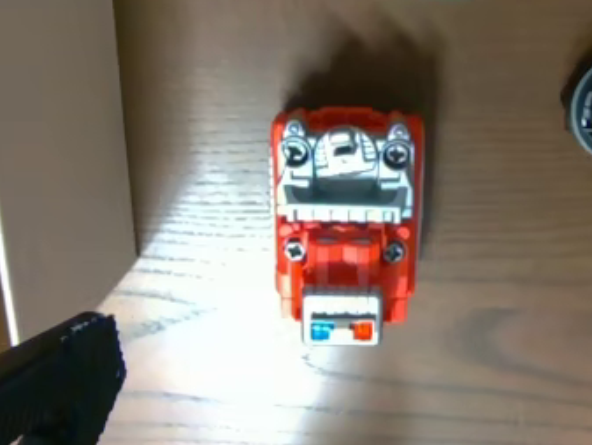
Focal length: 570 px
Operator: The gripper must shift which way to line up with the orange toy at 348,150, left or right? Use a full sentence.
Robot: Relative to my fingers, the orange toy at 348,150 is on my left.
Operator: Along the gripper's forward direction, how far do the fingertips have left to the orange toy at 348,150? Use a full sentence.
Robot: Projected onto the approach axis, the distance from the fingertips to the orange toy at 348,150 comes to 132 mm.
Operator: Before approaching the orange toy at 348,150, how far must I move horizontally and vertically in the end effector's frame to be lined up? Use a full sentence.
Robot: To center the orange toy at 348,150 on the tool axis, the gripper moves 14 mm to the left and 20 mm down.
